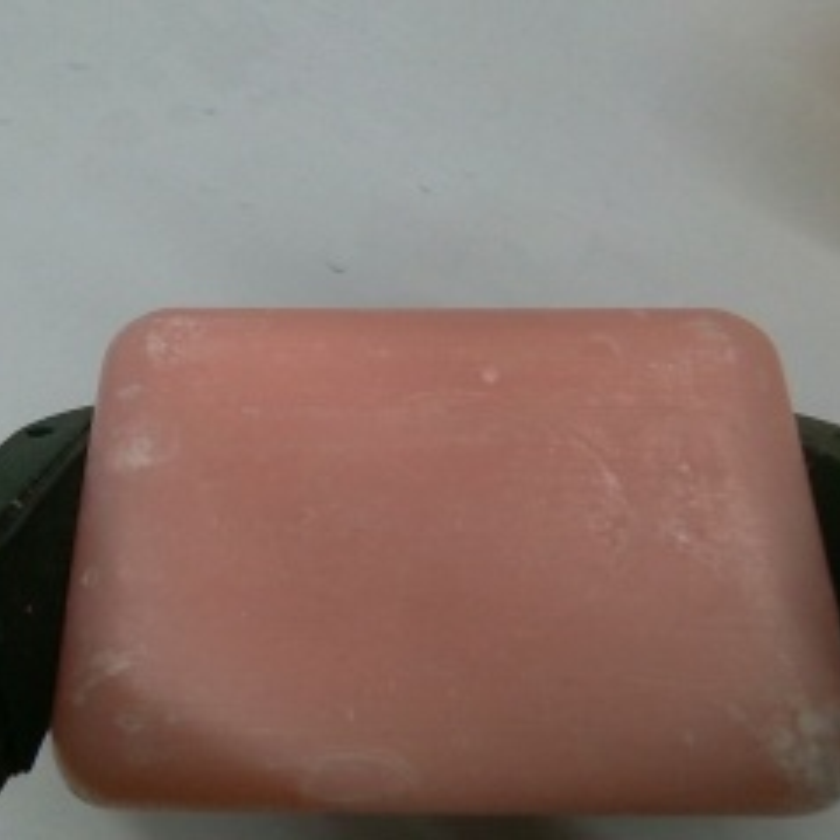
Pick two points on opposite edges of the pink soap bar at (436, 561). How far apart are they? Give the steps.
Physical size ≈ 7.3 cm
Opposite edges: (75, 561), (824, 561)
Size in pixels = 824 - 75 = 749 px
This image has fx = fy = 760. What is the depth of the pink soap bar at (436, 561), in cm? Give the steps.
Depth = focal length · physical size / size in pixels = 760 · 7.3 / 749 = 7.4 cm
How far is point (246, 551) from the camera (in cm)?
7.3
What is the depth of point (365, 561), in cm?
7.3
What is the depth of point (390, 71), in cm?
17.5
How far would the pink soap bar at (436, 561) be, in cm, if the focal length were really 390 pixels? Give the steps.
Depth = focal length · physical size / size in pixels = 390 · 7.3 / 749 = 3.8 cm
